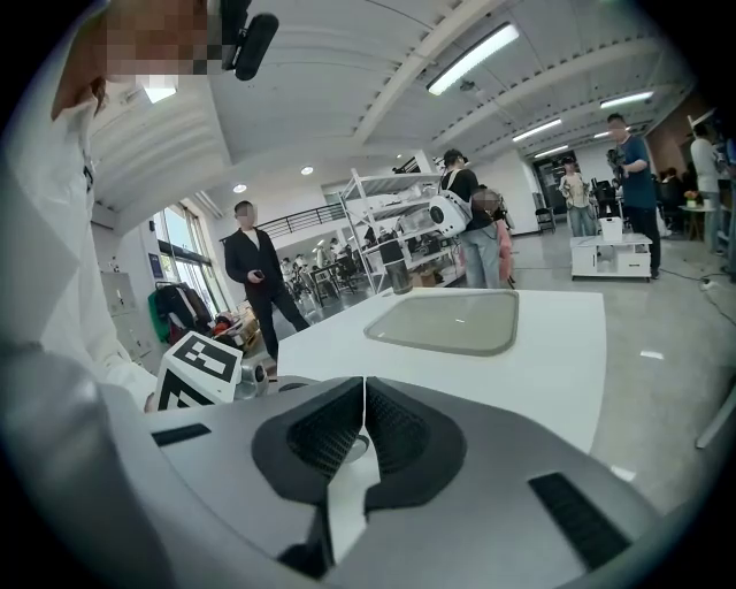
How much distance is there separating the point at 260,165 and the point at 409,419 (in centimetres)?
294.7

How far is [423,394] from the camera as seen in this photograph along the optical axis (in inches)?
3.34

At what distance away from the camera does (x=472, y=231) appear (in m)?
1.528

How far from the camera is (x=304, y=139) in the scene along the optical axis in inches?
79.87

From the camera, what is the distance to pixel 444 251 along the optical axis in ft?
8.673

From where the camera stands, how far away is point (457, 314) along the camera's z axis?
1.292 feet

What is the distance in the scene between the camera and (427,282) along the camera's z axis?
2.383m

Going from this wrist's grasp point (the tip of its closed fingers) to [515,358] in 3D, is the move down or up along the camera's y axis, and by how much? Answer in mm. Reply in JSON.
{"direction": "down", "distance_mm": 47}

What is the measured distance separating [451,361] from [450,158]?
2.033 m

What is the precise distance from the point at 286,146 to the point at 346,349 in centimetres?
292.8

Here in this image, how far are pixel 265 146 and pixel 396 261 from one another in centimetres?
270.3

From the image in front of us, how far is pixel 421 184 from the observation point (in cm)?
244.0

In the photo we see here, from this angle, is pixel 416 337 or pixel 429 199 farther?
pixel 429 199

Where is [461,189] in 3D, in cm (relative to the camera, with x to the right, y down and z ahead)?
(86.0, -94.0, 133.3)

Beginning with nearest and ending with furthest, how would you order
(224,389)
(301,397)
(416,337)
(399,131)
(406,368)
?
(301,397)
(224,389)
(406,368)
(416,337)
(399,131)

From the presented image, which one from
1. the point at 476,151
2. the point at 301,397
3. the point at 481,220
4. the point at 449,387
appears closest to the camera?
the point at 301,397

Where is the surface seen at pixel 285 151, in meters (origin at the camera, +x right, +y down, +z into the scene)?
(-1.167, -2.032, 1.960)

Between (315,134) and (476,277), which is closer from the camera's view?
(476,277)

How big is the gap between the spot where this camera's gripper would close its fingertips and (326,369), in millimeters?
313

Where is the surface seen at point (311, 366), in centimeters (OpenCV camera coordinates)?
(-14.4, 19.0, 41.7)

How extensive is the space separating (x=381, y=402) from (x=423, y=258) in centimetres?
258.1

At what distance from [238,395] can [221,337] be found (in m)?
2.699

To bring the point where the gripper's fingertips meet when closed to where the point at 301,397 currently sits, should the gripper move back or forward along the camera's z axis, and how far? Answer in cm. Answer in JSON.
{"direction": "back", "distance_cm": 2.5}

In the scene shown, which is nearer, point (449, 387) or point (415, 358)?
point (449, 387)

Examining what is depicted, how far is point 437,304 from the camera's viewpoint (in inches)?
19.39

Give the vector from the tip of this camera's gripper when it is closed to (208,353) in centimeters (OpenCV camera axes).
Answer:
(-14.1, 0.4, 1.8)

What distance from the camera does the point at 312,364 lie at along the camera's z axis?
1.402 ft
